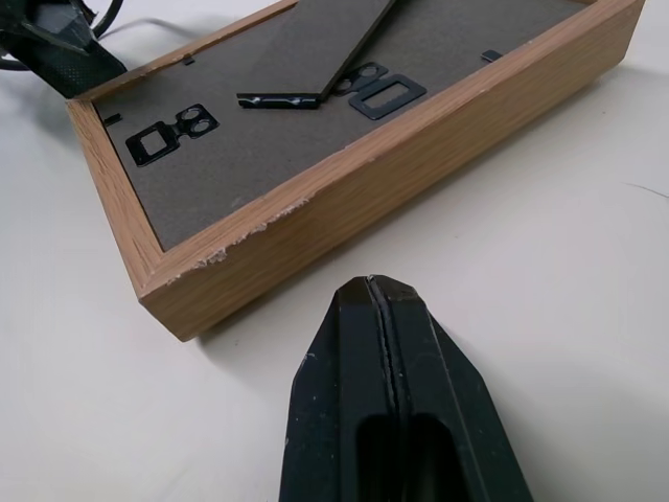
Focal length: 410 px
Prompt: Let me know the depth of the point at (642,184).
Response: 116mm.

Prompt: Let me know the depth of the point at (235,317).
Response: 117mm.

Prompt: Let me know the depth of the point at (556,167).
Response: 127mm.

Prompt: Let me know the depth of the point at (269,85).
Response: 145mm.

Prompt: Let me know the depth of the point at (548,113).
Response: 143mm.

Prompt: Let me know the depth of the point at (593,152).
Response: 127mm.

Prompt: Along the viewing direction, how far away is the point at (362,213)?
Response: 116mm.

